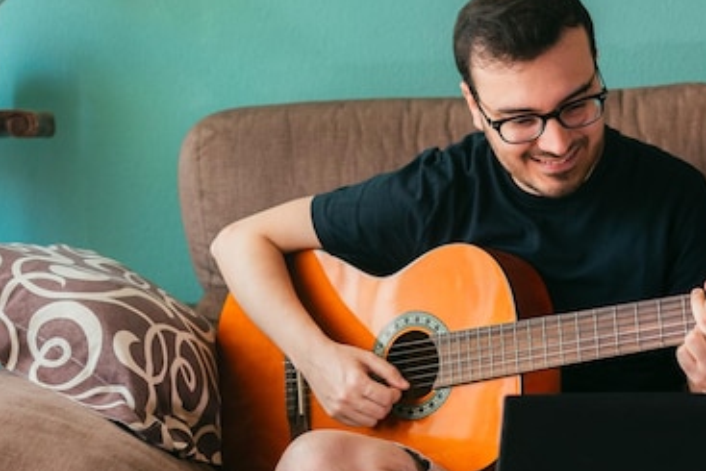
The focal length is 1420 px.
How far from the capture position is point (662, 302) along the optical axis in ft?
5.33

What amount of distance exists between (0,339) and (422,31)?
1094mm

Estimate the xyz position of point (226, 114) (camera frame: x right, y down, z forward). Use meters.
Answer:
(-0.21, -0.20, 2.36)

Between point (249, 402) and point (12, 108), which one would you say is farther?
point (12, 108)

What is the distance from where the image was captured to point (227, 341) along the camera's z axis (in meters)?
2.01

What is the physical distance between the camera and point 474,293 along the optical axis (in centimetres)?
182

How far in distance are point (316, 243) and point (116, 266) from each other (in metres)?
0.29

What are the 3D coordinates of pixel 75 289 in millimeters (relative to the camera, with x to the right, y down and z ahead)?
(-360, 70, 1862)

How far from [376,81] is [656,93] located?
564mm

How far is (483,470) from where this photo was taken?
177cm

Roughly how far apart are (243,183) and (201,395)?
52cm

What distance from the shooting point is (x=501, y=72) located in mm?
1794

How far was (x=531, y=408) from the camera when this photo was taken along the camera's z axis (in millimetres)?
1256

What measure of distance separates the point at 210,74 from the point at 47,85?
1.01ft

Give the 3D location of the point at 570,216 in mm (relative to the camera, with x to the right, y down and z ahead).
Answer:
(289, -26, 1879)

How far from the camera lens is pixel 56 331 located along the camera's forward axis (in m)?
1.80

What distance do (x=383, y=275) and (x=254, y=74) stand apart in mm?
789

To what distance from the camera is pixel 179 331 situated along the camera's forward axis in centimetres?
190

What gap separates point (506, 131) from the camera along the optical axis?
5.95 ft

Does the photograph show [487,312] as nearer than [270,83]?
Yes
